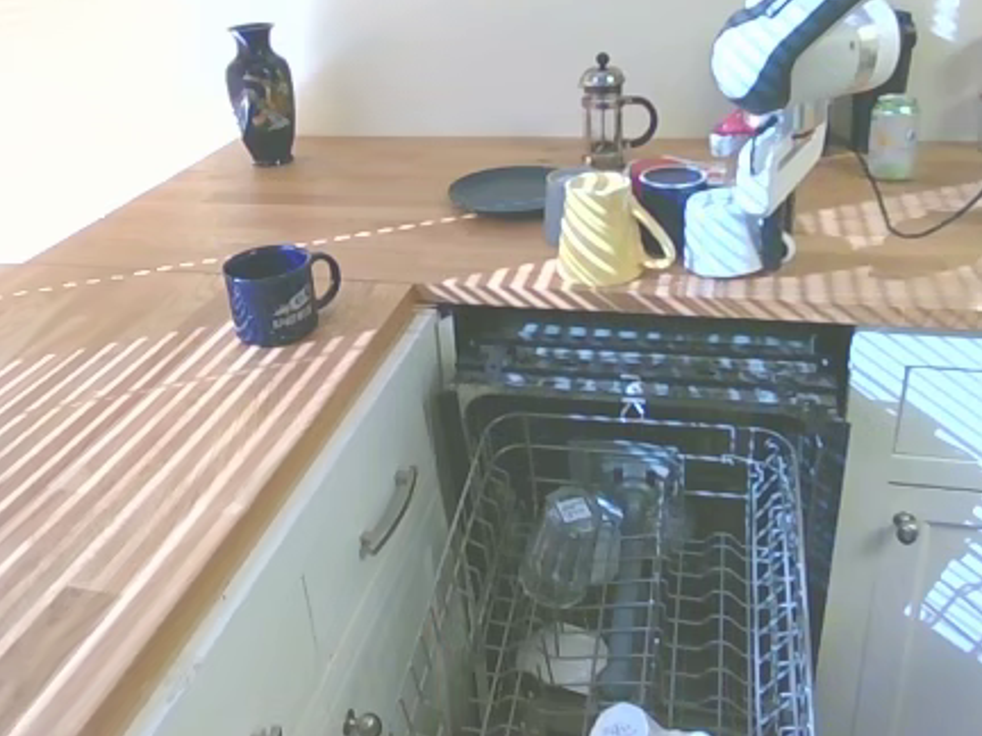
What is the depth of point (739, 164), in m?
0.942
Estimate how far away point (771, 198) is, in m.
0.951
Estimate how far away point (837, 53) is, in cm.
82.0
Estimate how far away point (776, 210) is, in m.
1.020
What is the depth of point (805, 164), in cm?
102.7
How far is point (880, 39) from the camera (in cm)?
82.8
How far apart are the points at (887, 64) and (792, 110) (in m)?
0.117
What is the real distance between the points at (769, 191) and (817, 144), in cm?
15.6
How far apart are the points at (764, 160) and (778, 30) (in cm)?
18.0
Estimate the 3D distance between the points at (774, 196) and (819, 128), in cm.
15.1
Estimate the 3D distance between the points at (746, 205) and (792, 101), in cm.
14.4
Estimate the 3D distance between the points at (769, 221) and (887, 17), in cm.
27.5
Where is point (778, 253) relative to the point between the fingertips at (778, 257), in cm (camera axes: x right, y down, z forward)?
-0.5, -0.5, -1.4
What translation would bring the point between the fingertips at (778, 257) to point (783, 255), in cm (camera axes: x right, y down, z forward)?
0.0, -0.3, -1.6
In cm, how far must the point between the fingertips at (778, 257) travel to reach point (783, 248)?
2.4
